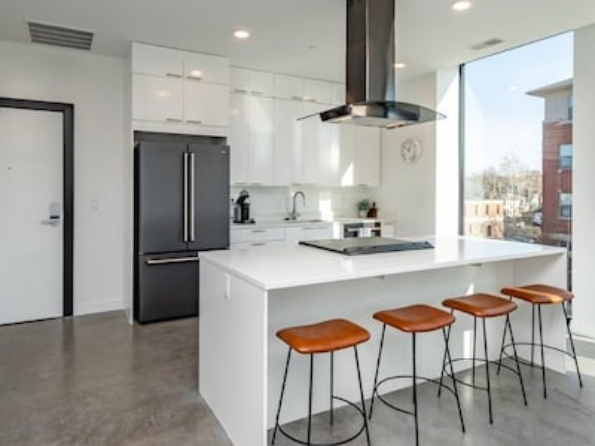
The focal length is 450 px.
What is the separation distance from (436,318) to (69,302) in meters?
3.74

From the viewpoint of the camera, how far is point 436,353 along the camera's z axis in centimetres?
309

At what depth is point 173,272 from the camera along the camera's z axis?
14.4ft

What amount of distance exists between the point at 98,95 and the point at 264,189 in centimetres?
216

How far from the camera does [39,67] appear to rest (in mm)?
4338

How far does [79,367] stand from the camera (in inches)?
132

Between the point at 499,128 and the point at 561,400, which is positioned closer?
the point at 561,400

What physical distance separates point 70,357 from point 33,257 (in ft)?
4.56

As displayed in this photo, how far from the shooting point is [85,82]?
454 cm

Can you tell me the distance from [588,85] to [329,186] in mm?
3172

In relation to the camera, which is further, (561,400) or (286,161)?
(286,161)

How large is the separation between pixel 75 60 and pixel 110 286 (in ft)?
7.76

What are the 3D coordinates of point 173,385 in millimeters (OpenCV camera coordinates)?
(-813, 1059, 3049)

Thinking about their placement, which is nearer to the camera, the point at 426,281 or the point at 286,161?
the point at 426,281

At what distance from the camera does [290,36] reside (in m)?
3.97

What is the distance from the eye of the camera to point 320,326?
2327mm

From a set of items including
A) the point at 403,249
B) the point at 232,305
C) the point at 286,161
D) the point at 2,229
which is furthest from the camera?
the point at 286,161

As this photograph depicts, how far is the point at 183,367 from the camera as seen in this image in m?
3.34

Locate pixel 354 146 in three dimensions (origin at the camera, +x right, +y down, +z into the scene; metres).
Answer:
(0.78, -1.05, 5.97)

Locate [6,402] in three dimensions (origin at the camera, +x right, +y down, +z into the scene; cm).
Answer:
(-176, 108, 284)

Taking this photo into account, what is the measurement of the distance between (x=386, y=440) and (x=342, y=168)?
156 inches

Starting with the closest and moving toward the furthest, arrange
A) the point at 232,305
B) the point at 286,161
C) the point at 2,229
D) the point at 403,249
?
the point at 232,305 → the point at 403,249 → the point at 2,229 → the point at 286,161

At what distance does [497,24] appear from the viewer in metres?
3.65
